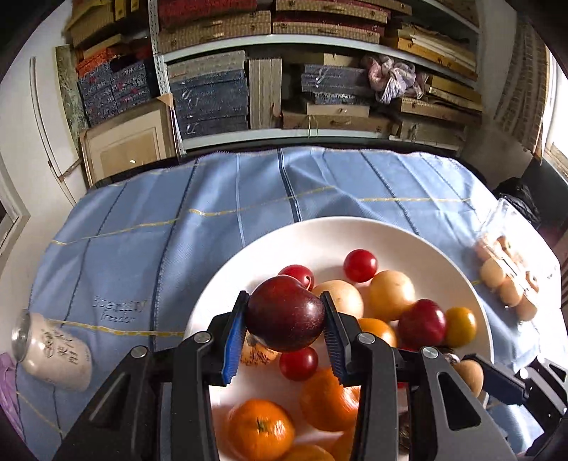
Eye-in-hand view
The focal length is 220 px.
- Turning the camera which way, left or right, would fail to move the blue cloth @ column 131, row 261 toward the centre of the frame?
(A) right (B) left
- A
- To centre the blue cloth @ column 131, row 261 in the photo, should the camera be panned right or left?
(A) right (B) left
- B
